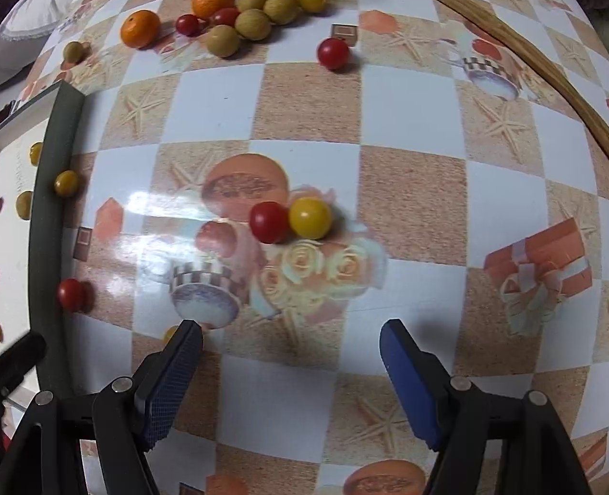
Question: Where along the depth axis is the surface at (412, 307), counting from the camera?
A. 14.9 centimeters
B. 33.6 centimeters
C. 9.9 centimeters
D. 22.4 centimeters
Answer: A

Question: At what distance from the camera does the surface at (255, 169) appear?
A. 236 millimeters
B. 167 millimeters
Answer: B

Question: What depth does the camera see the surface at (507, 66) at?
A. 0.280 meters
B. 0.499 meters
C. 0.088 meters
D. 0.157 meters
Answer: D

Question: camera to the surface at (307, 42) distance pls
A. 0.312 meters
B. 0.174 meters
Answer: B

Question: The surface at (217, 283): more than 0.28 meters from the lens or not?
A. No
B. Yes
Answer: A

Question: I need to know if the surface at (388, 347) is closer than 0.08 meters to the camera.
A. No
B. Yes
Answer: A

